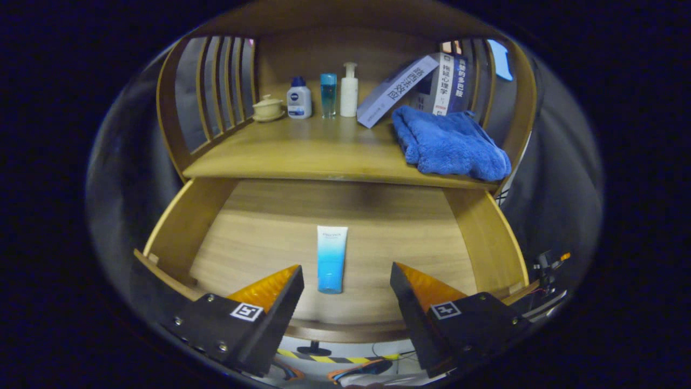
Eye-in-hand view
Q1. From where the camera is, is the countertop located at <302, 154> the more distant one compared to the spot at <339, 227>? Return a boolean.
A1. false

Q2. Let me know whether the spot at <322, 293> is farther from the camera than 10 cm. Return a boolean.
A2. true

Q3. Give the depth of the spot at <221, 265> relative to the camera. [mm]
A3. 214 mm or so.

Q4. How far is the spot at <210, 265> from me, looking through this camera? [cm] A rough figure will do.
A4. About 21 cm.

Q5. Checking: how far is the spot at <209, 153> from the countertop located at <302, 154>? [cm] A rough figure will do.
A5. They're about 21 cm apart.

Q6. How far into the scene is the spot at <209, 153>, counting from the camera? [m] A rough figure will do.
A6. The depth is 0.26 m.

